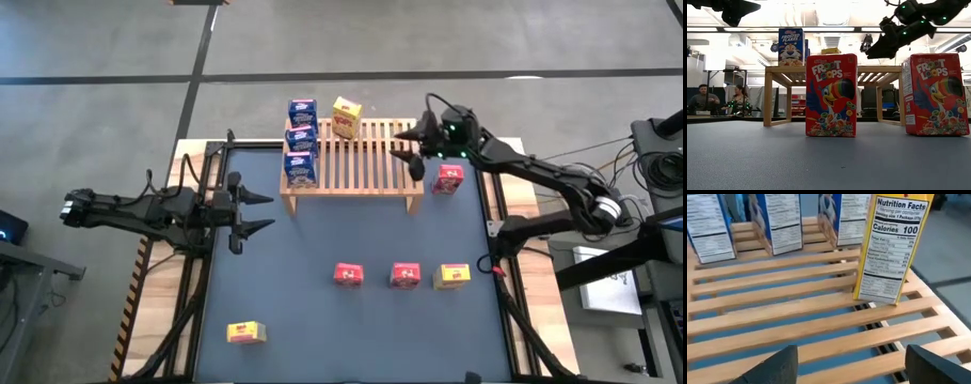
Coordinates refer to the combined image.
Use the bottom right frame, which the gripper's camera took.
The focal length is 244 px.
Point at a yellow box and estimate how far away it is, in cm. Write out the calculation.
Position in the image: (892, 243)
Endpoints: (864, 234), (916, 245)
Span in pixels = sqrt((916 - 864)^2 + (245 - 234)^2) = 53 px
Real span ≈ 4.0 cm
Distance = focal length * real span / span in pixels = 244 * 4.0 / 53 = 18.4 cm
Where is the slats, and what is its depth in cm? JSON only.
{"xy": [784, 329], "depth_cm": 20.2}
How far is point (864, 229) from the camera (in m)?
0.193
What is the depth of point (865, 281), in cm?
21.3
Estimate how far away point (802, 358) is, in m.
0.180
